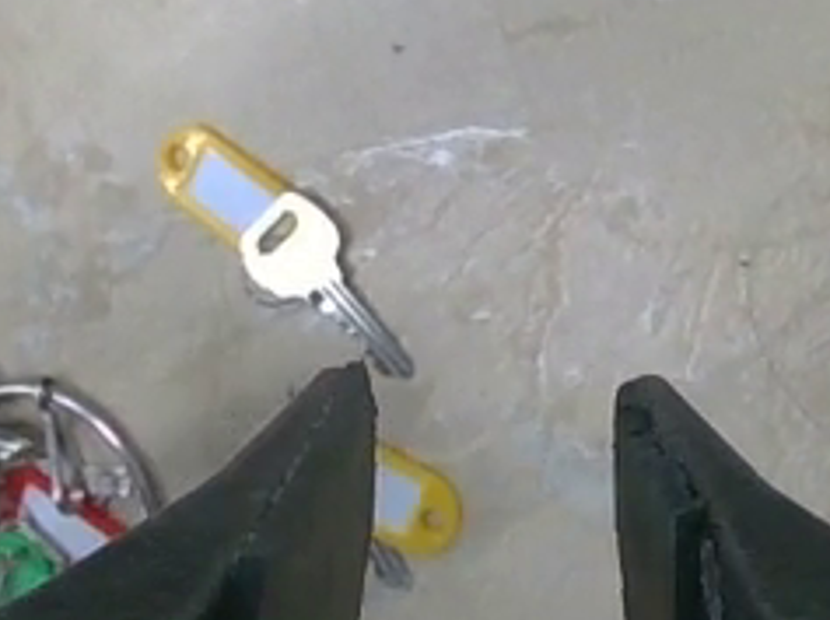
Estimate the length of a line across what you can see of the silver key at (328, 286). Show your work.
Physical span ≈ 5.5 cm
Edges: (259, 217), (412, 370)
Apparent span = sqrt((412 - 259)^2 + (370 - 217)^2) = 216 px
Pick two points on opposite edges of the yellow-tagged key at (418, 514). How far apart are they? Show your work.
Physical span ≈ 2.4 cm
Edges: (418, 460), (418, 555)
Apparent span = 555 - 460 = 95 px
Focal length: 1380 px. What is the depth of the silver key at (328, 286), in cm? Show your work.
Distance from the camera = focal length * physical span / apparent span = 1380 * 5.5 / 216 = 35.1 cm
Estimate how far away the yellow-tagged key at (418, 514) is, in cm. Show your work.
Distance from the camera = focal length * physical span / apparent span = 1380 * 2.4 / 95 = 34.9 cm
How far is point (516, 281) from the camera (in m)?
0.321
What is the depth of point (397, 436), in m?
0.340
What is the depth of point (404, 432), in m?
0.339
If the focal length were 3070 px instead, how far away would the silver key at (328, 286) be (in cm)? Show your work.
Distance from the camera = focal length * physical span / apparent span = 3070 * 5.5 / 216 = 78.2 cm
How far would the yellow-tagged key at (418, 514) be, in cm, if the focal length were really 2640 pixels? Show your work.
Distance from the camera = focal length * physical span / apparent span = 2640 * 2.4 / 95 = 66.7 cm
